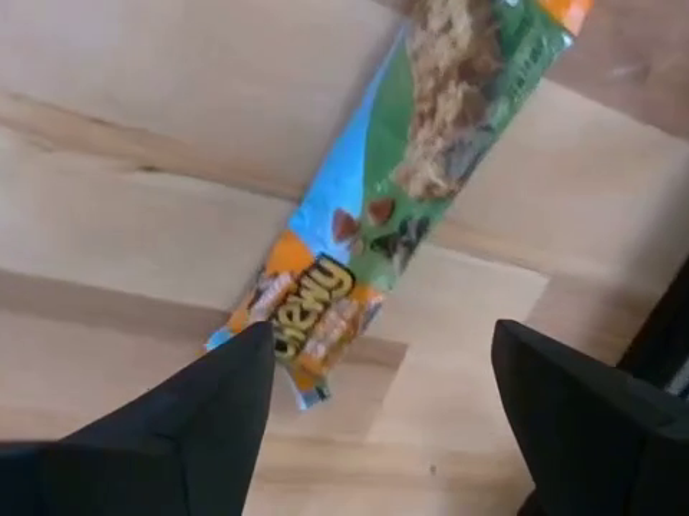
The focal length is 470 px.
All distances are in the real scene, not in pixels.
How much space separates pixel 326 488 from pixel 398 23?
0.583ft

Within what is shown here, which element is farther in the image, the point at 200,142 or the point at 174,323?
the point at 174,323

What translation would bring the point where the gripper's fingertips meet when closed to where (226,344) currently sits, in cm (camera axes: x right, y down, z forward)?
(-3.3, -0.2, -1.8)

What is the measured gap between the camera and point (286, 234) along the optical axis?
12.9 cm

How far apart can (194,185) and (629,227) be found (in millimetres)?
151

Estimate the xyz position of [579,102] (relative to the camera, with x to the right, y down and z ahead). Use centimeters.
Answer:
(7.2, -4.8, 14.3)

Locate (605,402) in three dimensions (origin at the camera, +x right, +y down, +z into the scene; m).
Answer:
(0.037, 0.021, 0.066)

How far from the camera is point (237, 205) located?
0.13 metres

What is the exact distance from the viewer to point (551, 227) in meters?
0.16

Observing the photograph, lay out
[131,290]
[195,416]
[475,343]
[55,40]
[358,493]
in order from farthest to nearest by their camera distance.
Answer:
[358,493] → [475,343] → [131,290] → [55,40] → [195,416]

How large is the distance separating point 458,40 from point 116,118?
0.277 ft

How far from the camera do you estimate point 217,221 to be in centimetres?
13.1

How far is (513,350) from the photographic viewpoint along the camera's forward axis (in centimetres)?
9.2

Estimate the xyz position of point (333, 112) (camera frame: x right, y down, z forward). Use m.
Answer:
(-0.003, -0.039, 0.125)

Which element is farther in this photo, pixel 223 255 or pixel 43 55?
pixel 223 255

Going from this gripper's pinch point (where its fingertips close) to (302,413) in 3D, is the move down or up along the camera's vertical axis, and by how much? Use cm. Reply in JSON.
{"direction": "down", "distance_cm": 3.9}

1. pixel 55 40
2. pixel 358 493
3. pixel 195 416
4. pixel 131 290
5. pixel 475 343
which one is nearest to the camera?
pixel 195 416

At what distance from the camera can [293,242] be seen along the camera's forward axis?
127mm

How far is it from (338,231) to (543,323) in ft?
0.34

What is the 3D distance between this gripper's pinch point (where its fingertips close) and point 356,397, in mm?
73

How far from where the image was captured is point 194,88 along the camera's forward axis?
0.12 meters

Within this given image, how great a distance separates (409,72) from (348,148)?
0.02 meters

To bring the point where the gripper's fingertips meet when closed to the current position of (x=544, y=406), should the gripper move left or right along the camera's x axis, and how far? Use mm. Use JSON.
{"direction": "right", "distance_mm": 26}

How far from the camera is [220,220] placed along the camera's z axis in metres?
0.13

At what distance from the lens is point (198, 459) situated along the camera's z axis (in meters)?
0.06

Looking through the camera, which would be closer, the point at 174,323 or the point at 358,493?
the point at 174,323

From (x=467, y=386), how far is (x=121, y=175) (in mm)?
144
